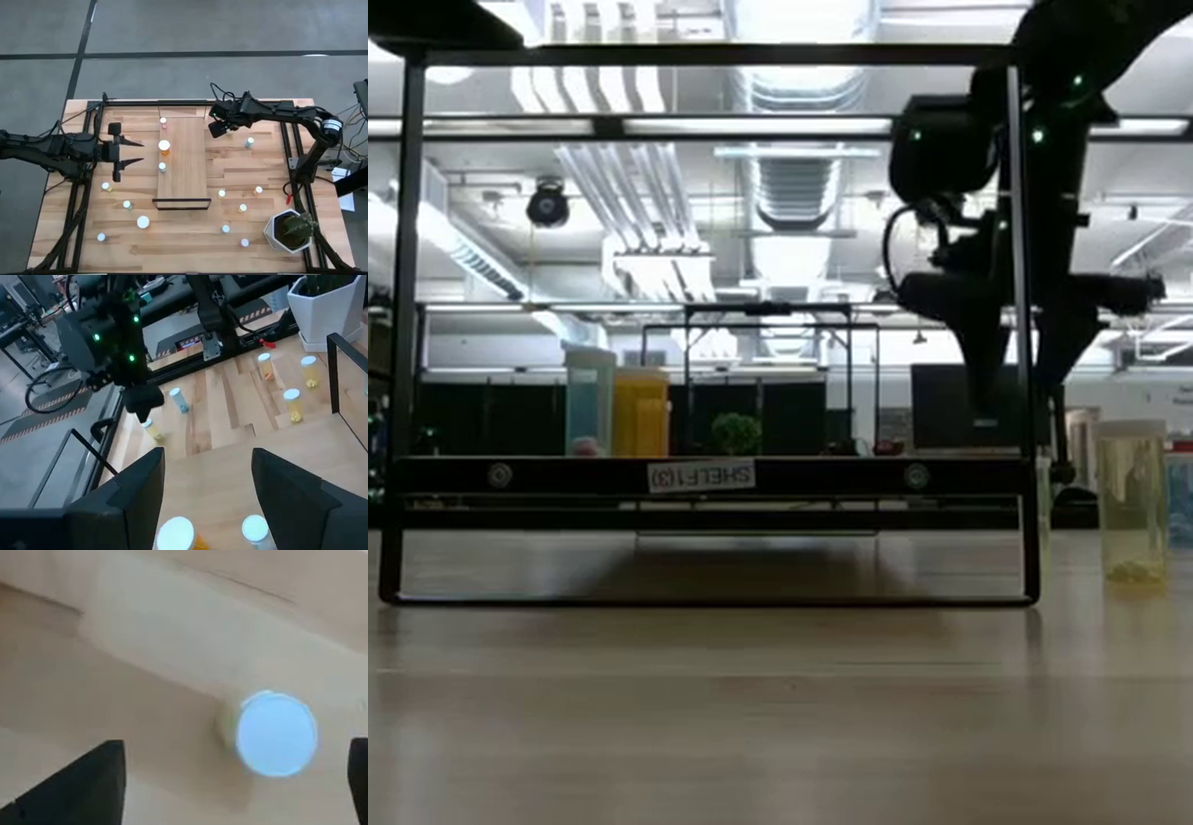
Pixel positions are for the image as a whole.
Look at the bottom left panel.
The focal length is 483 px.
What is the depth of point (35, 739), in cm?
20.4
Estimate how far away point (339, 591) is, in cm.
22.2
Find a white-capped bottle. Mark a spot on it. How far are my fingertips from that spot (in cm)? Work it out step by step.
Where the fingertips would meet: at (249, 765), depth: about 10.9 cm
White-capped bottle: at (276, 734), depth: about 15.1 cm
Ahead = object depth - fingertip depth = 15.1 - 10.9 = 4.2 cm
Right of the fingertips: about 1.3 cm
Down from the fingertips: about -0.2 cm
Distance = sqrt(ahead^2 + right^2 + down^2) = sqrt(4.2^2 + 1.3^2 + (-0.2)^2) = 4.4 cm
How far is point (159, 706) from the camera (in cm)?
21.1
